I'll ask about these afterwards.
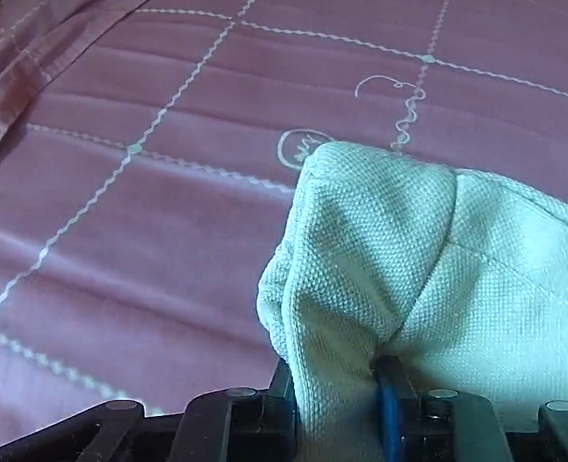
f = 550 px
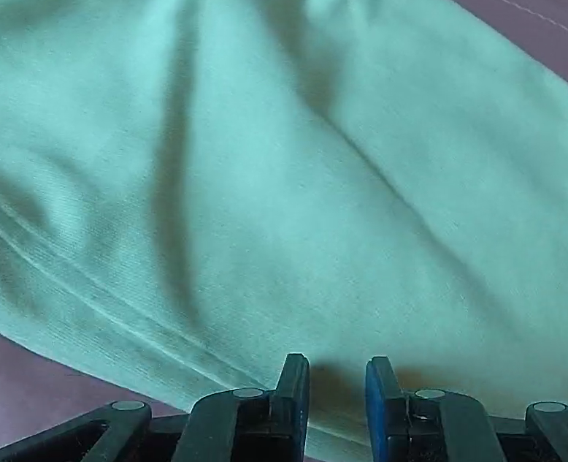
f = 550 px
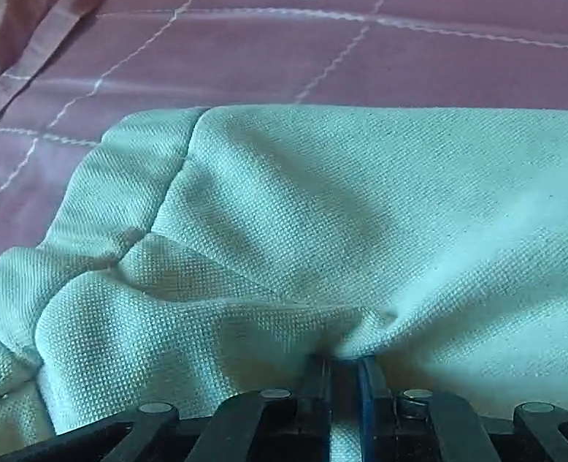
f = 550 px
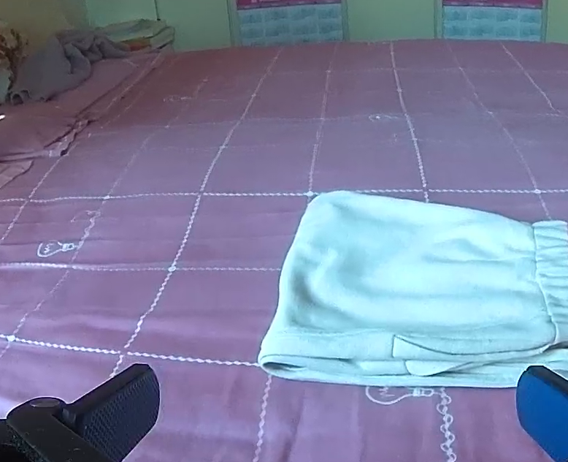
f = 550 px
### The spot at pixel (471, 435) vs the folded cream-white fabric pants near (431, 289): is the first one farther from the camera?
nope

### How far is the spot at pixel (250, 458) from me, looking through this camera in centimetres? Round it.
About 41 cm.

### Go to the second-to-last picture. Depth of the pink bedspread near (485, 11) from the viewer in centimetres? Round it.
Depth: 28 cm.

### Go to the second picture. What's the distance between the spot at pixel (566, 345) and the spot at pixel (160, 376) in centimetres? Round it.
Somewhere around 15 cm.

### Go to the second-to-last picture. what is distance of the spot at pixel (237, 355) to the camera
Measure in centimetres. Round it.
14 cm.

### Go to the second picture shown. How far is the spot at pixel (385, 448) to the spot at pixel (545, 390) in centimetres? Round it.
roughly 11 cm

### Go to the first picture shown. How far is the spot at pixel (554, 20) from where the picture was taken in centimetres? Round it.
It's about 42 cm away.

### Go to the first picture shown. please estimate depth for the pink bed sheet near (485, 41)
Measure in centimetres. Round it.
Around 39 cm.

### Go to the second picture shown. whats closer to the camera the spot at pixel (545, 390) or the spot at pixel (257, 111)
The spot at pixel (545, 390) sits closer.

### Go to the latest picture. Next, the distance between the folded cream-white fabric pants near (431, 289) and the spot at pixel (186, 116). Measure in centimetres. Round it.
I get 73 cm.

